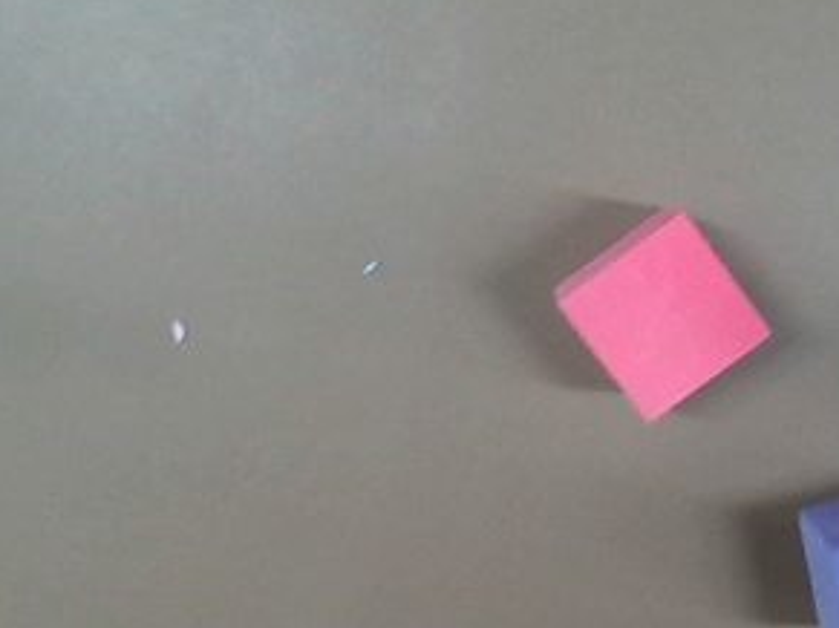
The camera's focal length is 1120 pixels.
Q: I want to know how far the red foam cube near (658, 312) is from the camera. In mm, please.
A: 433 mm
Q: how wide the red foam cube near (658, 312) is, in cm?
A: 6.0 cm
